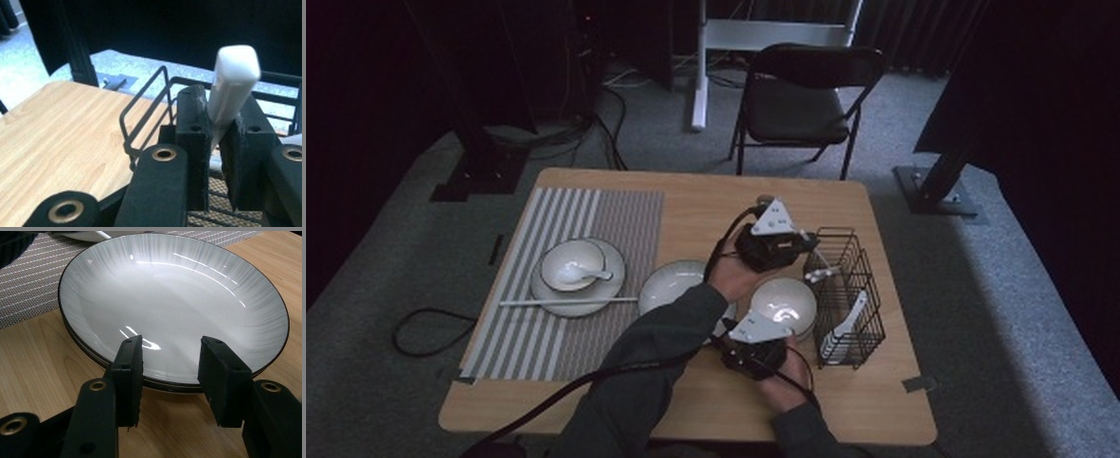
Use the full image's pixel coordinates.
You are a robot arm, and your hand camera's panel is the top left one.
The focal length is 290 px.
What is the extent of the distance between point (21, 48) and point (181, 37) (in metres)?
1.305

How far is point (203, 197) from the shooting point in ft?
0.272

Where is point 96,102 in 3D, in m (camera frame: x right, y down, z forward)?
(-0.079, -0.017, 0.440)

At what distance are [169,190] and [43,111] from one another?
40.8cm

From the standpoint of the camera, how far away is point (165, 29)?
1.287 metres

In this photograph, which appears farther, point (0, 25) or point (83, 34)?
point (0, 25)

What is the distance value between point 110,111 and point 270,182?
0.359 metres

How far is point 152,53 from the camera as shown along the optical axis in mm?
1413

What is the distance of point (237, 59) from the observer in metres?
0.067

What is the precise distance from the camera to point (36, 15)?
1.234m

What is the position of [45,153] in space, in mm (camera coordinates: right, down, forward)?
(-127, 49, 371)

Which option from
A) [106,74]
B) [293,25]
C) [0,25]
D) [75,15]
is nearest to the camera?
[293,25]

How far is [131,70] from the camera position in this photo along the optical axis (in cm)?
159.0

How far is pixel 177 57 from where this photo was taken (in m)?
1.342

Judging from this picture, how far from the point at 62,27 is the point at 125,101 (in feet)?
3.307

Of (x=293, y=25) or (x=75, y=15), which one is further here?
(x=75, y=15)

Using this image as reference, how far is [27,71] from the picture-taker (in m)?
1.812
